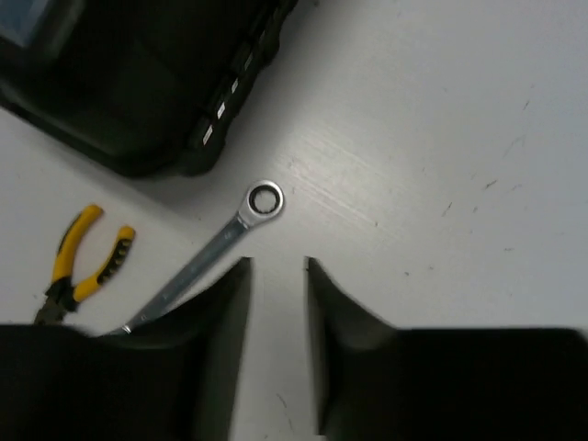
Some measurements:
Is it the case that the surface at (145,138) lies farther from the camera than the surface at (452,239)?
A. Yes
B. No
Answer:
B
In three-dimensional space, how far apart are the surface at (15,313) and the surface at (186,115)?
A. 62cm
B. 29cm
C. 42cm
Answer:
B
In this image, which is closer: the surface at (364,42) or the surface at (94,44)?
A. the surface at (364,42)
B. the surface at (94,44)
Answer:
B
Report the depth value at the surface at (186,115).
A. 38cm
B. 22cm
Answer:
B
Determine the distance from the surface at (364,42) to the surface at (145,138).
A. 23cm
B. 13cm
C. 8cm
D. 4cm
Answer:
A
